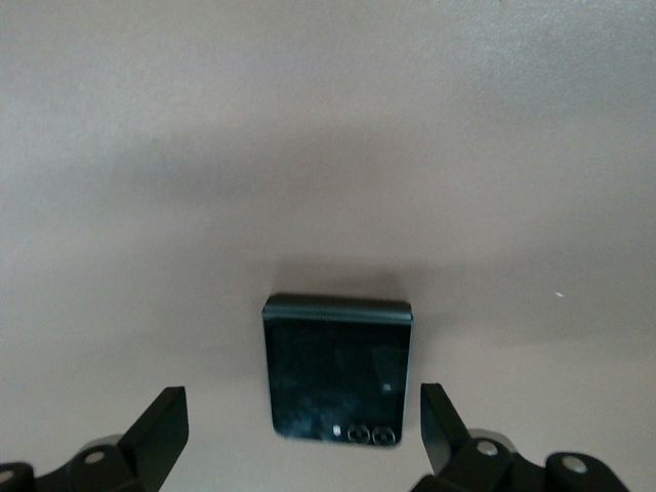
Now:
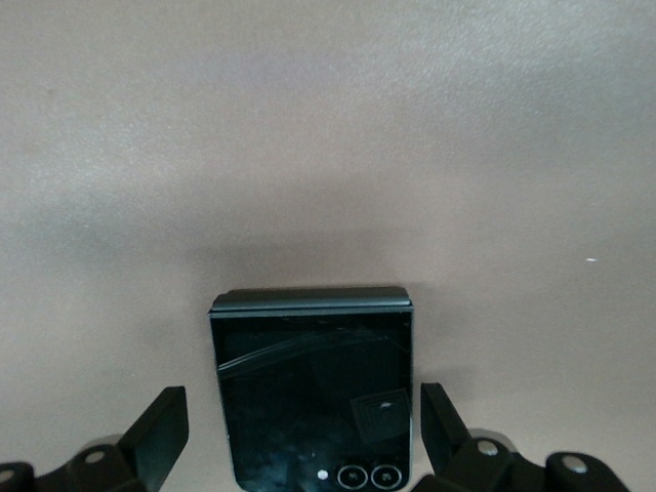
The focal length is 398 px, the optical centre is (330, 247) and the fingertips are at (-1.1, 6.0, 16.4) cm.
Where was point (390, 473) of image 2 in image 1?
[386, 434]
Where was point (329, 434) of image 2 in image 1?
[343, 402]
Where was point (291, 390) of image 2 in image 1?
[318, 369]
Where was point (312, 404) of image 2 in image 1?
[332, 380]
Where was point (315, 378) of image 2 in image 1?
[336, 363]
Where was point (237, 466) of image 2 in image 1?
[275, 418]
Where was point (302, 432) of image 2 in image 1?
[324, 399]
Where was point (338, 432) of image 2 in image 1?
[350, 401]
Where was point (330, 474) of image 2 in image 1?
[342, 430]
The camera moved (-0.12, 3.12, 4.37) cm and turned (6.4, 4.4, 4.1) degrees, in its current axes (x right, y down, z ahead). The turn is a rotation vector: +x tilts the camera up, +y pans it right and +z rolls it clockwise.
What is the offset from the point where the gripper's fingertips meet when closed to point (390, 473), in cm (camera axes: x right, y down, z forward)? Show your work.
Match in image 1: (386, 434)
Lens distortion: small, but there's too little parallax to triangulate reliably
Estimated depth: about 15.3 cm
Right of the camera = (x - centre x) * depth / focal length = (390 - 330) * 15.3 / 398 = 2.3 cm
Down from the camera = (y - centre y) * depth / focal length = (473 - 247) * 15.3 / 398 = 8.7 cm
From the fingertips = (right, down, depth) - fingertips = (2.3, 8.7, 15.3) - (-1.1, 6.0, 16.4) = (3.4, 2.7, -1.1) cm
Would the fingertips close on that exact spot? no
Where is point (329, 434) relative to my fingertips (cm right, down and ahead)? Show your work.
Match in image 1: (343, 402)
Lens distortion: small
With the camera's turn undone = (343, 402) rotated by (-6.4, -4.4, -4.1) degrees = (326, 455)
Disparity in y = 455 - 434 = 21 px
Pixels from centre = 455 - 247 = 208 px
Depth = (focal length * move down - pixels from centre * move ahead) / disparity = (398 * 3.12 - 208 * 4.37) / 21 = (1241.76 - 908.96) / 21 = 332.8 / 21 = 15.8 cm
Right of the camera = (x - centre x) * depth / focal length = (329 - 330) * 15.8 / 398 = 0.0 cm
Down from the camera = (y - centre y) * depth / focal length = (434 - 247) * 15.8 / 398 = 7.4 cm
From the fingertips = (right, down, depth) - fingertips = (0.0, 7.4, 15.8) - (-1.1, 6.0, 16.4) = (1.1, 1.4, -0.6) cm
Would the fingertips close on that exact spot? maybe
